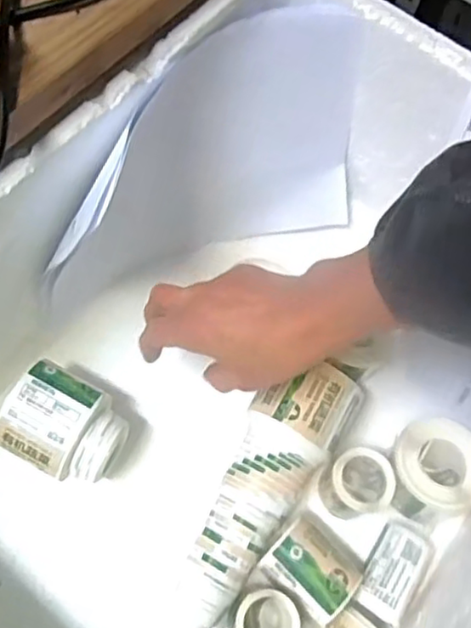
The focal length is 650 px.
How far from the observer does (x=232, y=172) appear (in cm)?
57.6

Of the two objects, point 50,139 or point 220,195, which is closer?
point 50,139

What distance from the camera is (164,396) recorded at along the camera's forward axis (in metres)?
0.554

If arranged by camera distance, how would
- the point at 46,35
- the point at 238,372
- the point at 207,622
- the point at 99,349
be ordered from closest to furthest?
the point at 46,35
the point at 238,372
the point at 207,622
the point at 99,349

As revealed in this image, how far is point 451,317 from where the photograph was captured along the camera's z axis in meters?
0.348

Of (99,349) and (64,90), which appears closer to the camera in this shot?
(64,90)

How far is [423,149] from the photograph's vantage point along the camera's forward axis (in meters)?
0.519

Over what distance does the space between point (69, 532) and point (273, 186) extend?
334mm

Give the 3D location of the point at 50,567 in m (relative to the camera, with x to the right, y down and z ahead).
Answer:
(-0.138, 0.187, 0.503)

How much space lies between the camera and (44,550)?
0.506 meters

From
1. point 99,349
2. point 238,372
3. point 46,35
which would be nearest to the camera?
point 46,35

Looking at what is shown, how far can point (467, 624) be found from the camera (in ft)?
1.328

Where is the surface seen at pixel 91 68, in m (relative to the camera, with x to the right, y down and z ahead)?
(-0.088, -0.151, 0.382)

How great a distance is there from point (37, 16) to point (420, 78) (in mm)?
273

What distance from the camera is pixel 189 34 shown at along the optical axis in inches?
17.13

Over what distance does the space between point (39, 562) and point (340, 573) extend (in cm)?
22.1

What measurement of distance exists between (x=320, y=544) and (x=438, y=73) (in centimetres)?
34.6

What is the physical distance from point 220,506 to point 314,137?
313mm

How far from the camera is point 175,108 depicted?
529mm

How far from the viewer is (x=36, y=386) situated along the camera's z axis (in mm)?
477

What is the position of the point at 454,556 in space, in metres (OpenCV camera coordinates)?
(0.156, 0.171, 0.494)

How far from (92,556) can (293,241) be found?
0.326 meters

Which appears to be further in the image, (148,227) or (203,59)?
(148,227)
